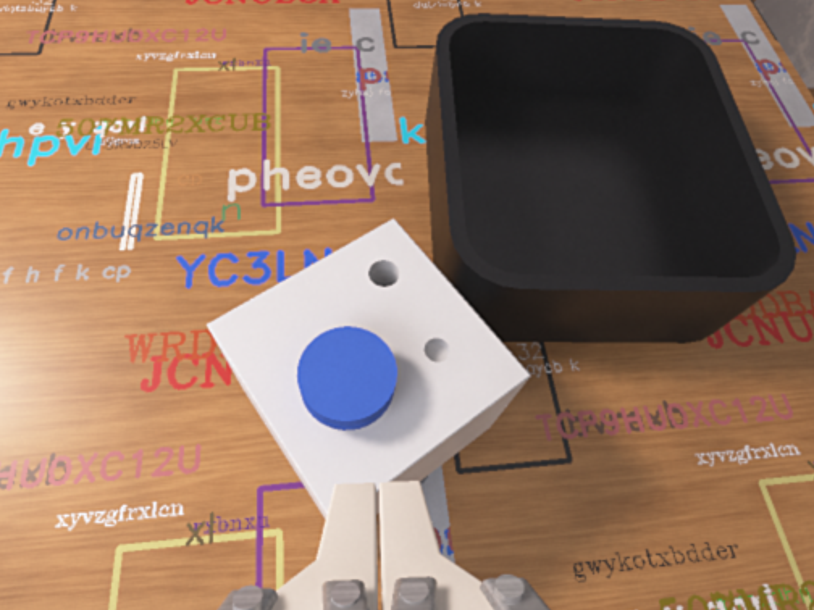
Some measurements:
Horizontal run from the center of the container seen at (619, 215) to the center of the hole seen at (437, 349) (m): 0.15
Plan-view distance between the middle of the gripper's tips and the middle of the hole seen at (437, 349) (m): 0.06
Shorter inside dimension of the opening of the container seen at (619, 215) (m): 0.14
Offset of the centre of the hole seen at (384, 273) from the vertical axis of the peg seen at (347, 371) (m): 0.05
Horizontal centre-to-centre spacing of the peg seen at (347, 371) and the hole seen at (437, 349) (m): 0.03
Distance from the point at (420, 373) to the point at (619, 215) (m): 0.18
